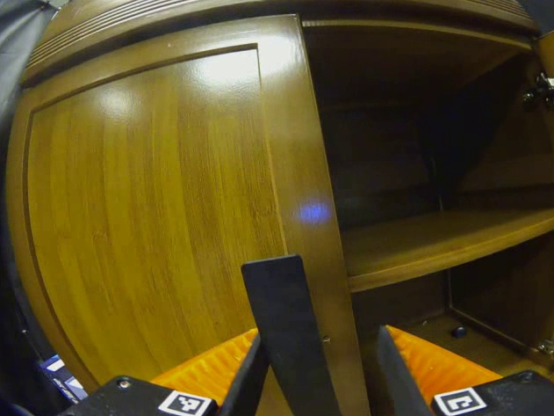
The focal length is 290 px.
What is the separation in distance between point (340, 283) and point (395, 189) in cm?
36.9

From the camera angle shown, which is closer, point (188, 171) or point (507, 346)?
point (188, 171)

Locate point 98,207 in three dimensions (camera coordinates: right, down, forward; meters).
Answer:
(-0.120, 0.000, 0.160)

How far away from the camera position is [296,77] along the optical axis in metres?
0.156

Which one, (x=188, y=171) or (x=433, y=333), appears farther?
(x=433, y=333)

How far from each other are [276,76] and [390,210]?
0.386 meters

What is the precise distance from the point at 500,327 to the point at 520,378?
436 mm

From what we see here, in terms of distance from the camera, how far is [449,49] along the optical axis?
0.650 ft

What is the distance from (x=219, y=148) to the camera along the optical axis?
0.520ft

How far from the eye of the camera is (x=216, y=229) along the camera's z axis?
0.518 ft

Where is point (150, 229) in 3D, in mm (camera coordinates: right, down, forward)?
(-78, 15, 159)

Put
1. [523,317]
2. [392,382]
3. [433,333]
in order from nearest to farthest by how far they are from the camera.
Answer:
[392,382] < [523,317] < [433,333]

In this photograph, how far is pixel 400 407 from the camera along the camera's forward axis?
0.239 ft

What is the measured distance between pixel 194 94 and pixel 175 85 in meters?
0.018

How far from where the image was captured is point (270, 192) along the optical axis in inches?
6.16

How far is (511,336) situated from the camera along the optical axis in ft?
0.953

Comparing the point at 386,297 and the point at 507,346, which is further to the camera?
the point at 386,297

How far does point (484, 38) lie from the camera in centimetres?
16.1

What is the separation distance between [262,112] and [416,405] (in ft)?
0.579

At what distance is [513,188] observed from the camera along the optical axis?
261 millimetres

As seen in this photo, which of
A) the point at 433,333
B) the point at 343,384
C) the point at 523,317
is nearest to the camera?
the point at 343,384

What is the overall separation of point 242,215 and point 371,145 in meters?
0.378

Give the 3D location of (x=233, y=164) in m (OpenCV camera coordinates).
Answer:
(-0.025, -0.028, 0.158)
